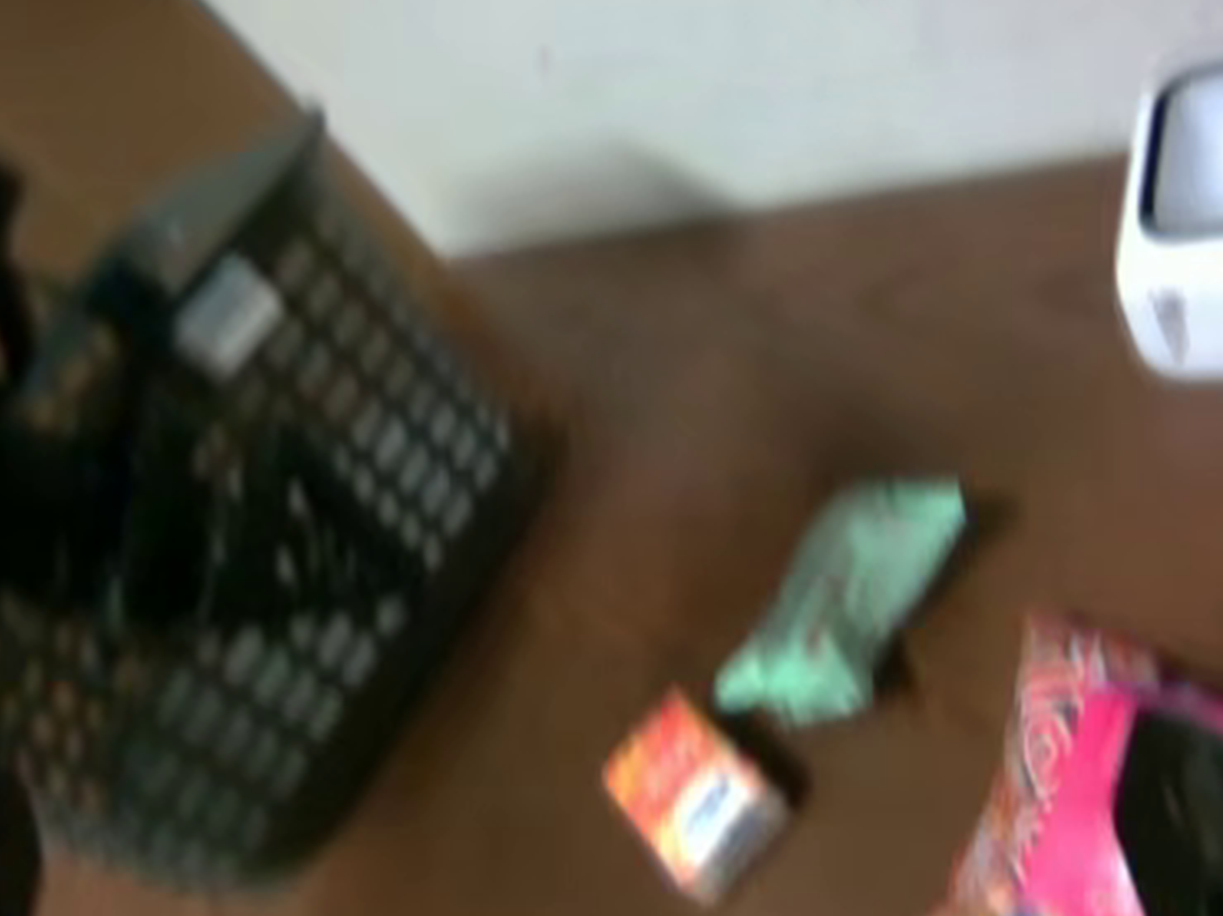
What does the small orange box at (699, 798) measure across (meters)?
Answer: 0.074 m
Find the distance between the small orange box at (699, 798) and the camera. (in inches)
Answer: 17.2 in
